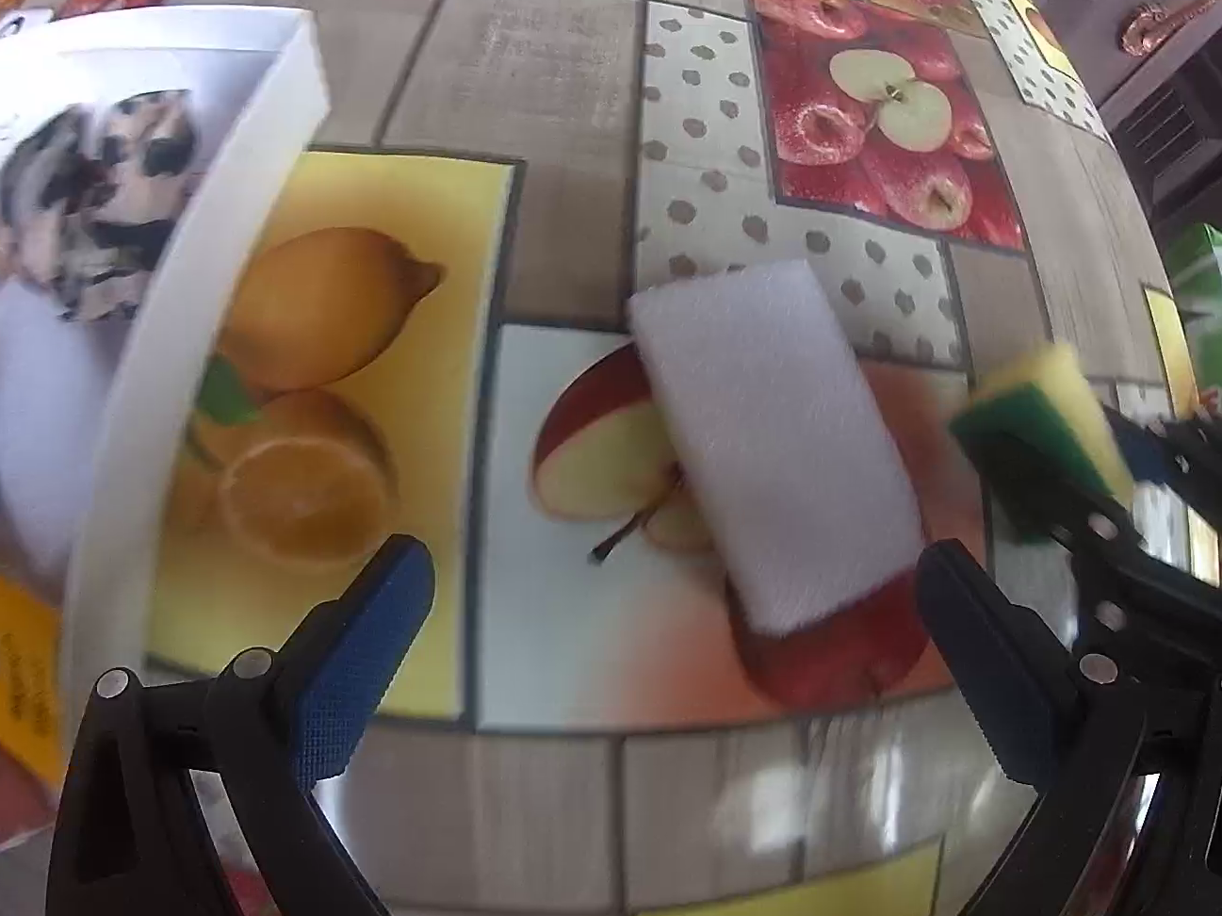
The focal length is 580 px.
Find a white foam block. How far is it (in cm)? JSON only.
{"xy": [793, 470], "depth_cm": 13.4}
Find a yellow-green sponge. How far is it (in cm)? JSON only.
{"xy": [1039, 398], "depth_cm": 13.9}
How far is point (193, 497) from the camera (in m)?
0.110
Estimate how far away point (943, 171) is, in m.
0.212
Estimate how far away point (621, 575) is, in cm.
13.6
